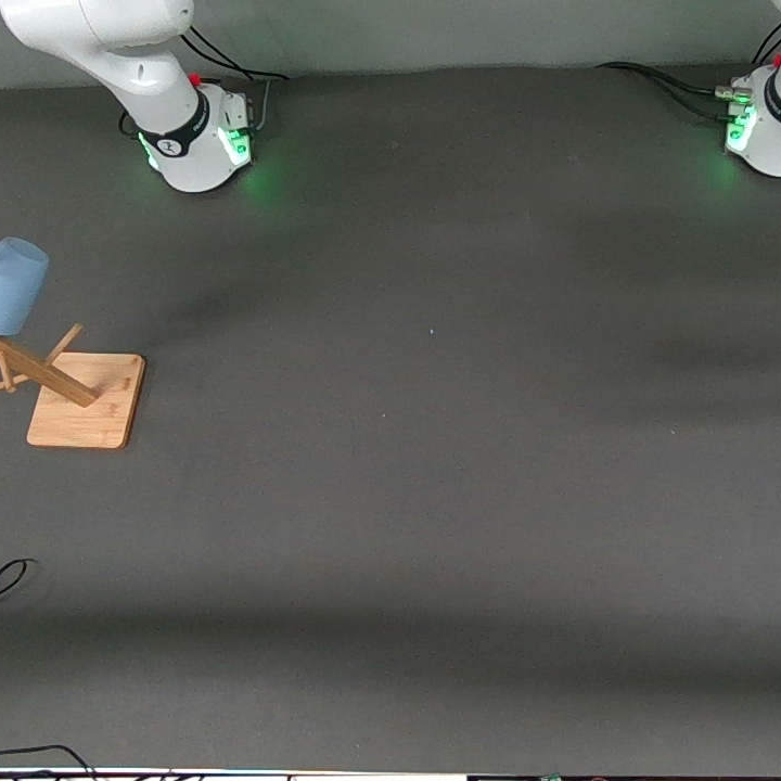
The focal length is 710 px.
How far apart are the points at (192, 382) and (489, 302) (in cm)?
49.8
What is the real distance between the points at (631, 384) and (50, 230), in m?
1.047
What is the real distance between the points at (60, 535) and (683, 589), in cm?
91.8
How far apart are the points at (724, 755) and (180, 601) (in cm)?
77.1
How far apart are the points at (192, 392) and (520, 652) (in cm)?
64.5
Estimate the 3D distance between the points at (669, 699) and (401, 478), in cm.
48.1
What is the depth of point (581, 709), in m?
0.952
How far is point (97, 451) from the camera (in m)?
1.096
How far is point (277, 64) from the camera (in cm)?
134.4
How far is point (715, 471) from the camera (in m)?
1.050
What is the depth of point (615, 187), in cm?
123.7
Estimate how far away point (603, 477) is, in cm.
105.7
